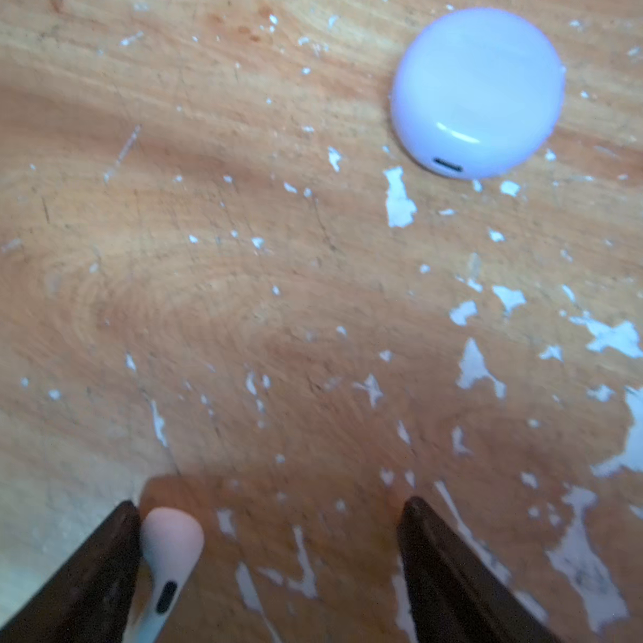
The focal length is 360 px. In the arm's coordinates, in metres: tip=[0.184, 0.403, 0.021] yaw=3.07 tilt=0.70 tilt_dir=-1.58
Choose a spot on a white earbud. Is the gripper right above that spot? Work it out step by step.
White earbud: at (172, 532)
Going straight down, the gripper lands at: (270, 510)
Offset right in the image ≈ -0.025 m
Offset up in the image ≈ -0.004 m
Image right, in the arm's axes = (cos(yaw), sin(yaw)) = (cos(3.07), sin(3.07)) = (-0.997, 0.072)
Image up, in the arm's axes = (-sin(yaw), cos(yaw)) = (-0.072, -0.997)
Move = offset right * image right + offset up * image up = -0.025 * (-0.997, 0.072) + (-0.004) * (-0.072, -0.997) = (0.025, 0.002) m
Target = tip + move = (0.184, 0.403) + (0.025, 0.002) = (0.209, 0.405) m
Length of the move = sqrt(0.025^2 + 0.002^2) = 0.025 m
Lined up (within 0.02 m)? 0.025 >= 0.02, so no
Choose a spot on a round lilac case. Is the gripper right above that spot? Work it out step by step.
Round lilac case: at (479, 74)
Going straight down, the gripper lands at: (270, 510)
Offset right in the image ≈ 0.063 m
Offset up in the image ≈ 0.114 m
Image right, in the arm's axes = (cos(yaw), sin(yaw)) = (cos(3.07), sin(3.07)) = (-0.997, 0.072)
Image up, in the arm's axes = (-sin(yaw), cos(yaw)) = (-0.072, -0.997)
Move = offset right * image right + offset up * image up = 0.063 * (-0.997, 0.072) + 0.114 * (-0.072, -0.997) = (-0.071, -0.109) m
Target = tip + move = (0.184, 0.403) + (-0.071, -0.109) = (0.113, 0.294) m
Length of the move = sqrt((-0.071)^2 + (-0.109)^2) = 0.130 m
Lined up (within 0.02 m)? 0.130 >= 0.02, so no
